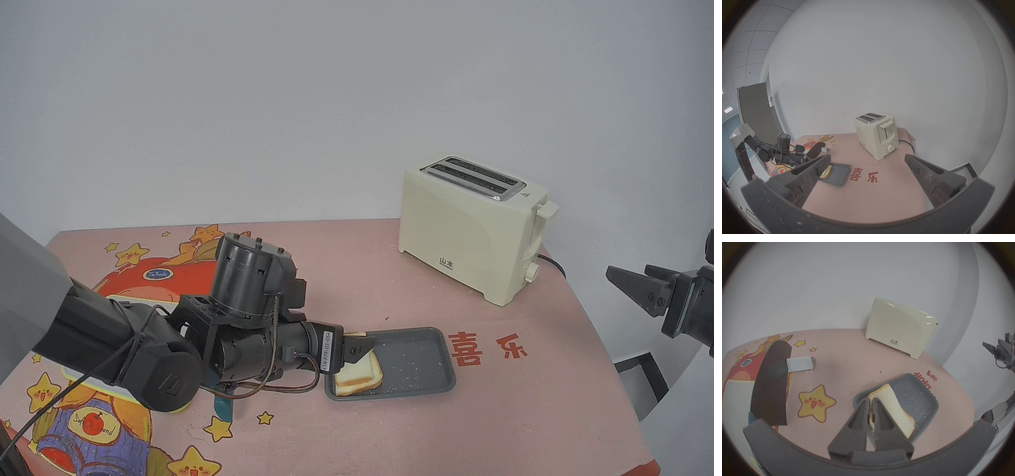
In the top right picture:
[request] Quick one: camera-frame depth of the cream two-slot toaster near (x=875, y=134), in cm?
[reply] The depth is 28.0 cm.
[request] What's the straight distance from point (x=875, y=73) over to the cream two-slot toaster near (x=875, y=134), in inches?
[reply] Just about 14.3 in.
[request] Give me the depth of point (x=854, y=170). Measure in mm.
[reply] About 280 mm.
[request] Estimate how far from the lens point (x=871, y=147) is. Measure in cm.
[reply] Estimated at 31.3 cm.
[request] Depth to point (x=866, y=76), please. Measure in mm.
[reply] It's 463 mm away.
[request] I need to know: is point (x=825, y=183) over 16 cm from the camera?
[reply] yes
